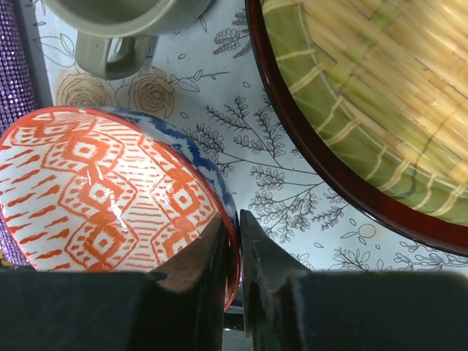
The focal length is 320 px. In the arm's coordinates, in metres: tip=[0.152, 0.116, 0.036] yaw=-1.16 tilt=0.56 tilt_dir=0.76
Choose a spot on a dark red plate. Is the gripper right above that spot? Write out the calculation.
Dark red plate: at (461, 240)
Where the gripper would land: (246, 191)
Gap right in the picture ≈ 0.090 m
Gap up in the picture ≈ 0.007 m, after correcting for the viewing angle (in raw pixels, the point is below the landing spot)
Picture right, in the arm's axes = (cos(yaw), sin(yaw)) = (cos(-1.16), sin(-1.16)) = (0.399, -0.917)
Picture up, in the arm's axes = (-sin(yaw), cos(yaw)) = (0.917, 0.399)
Move = gap right × picture right + gap up × picture up = 0.090 × (0.399, -0.917) + 0.007 × (0.917, 0.399) = (0.042, -0.080) m
Goal = tip + move = (0.152, 0.116) + (0.042, -0.080) = (0.194, 0.036) m
Distance to move = √(0.042² + (-0.080)²) = 0.090 m
Lined up (within 0.02 m)? 0.090 ≥ 0.02, so no
